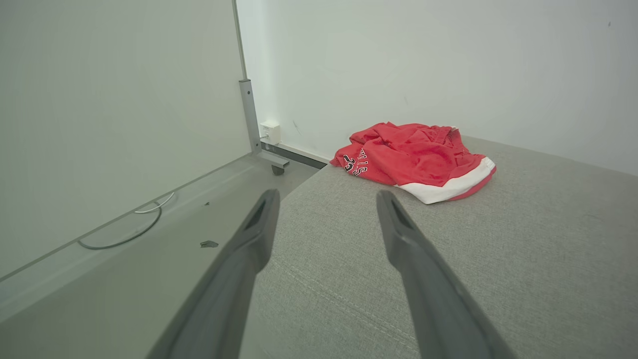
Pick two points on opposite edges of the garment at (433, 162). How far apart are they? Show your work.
Actual size: about 25.4 cm
Edge pixels: (356, 132), (486, 183)
Apparent size = sqrt((486 - 356)^2 + (183 - 132)^2) = 140 px
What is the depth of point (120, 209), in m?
0.712
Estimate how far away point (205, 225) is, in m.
0.806
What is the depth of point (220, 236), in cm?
75.8
